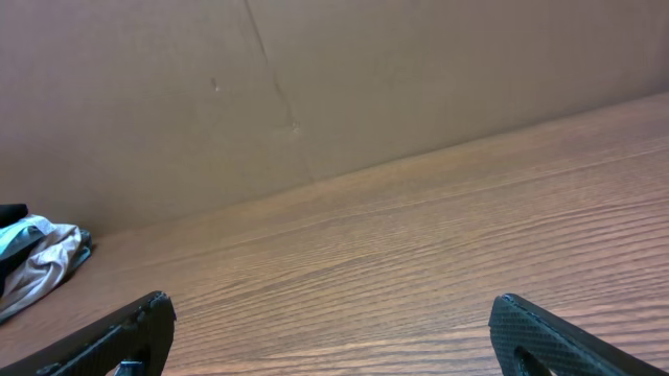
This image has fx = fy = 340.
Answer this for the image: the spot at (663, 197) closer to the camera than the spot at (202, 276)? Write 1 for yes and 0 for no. 1
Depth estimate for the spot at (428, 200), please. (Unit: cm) 47.3cm
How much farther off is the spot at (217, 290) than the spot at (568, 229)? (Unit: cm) 9.4cm
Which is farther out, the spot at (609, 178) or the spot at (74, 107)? the spot at (74, 107)
